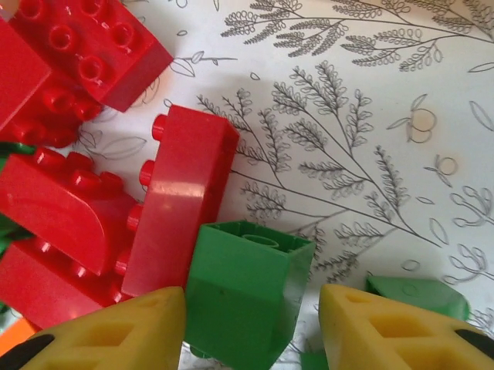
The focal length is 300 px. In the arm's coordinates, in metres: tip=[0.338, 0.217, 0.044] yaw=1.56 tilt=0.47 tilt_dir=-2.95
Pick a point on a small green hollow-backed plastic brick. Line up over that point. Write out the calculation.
Small green hollow-backed plastic brick: pixel (424, 293)
Spot straight below the gripper: (253, 299)
Error right in the image ~ 0.060 m
Error up in the image ~ -0.004 m
Image right, in the arm's axes = (cos(yaw), sin(yaw)) = (cos(1.56), sin(1.56)) = (0.011, 1.000)
Image up, in the arm's axes = (-sin(yaw), cos(yaw)) = (-1.000, 0.011)
Move = error right * image right + error up * image up = 0.060 * (0.011, 1.000) + (-0.004) * (-1.000, 0.011) = (0.005, 0.060) m
Target = tip + move = (0.338, 0.217) + (0.005, 0.060) = (0.343, 0.277) m
Distance to move = sqrt(0.005**2 + 0.060**2) = 0.060 m
Lined up before the move (within 0.02 m)? 0.060 >= 0.02, so no
